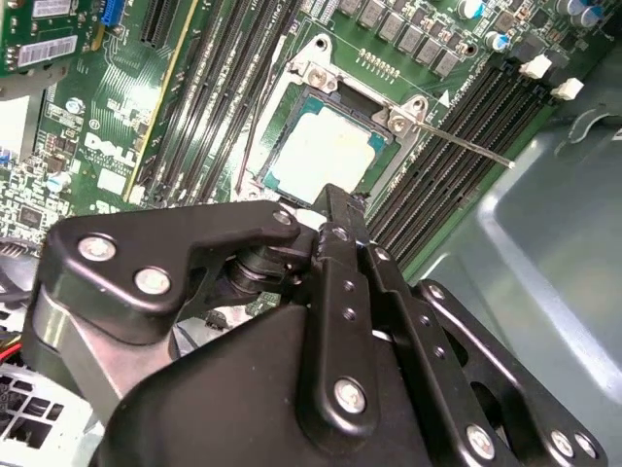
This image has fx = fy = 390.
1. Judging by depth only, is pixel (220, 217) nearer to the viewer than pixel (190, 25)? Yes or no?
yes
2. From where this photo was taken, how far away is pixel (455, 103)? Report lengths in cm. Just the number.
19.0
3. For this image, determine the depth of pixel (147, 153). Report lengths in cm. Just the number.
17.6
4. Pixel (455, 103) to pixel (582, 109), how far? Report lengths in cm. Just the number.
5.8
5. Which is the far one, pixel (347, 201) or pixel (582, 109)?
pixel (582, 109)
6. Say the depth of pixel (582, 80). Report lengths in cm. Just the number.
18.7
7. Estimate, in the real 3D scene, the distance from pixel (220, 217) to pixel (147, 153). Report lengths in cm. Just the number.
10.2
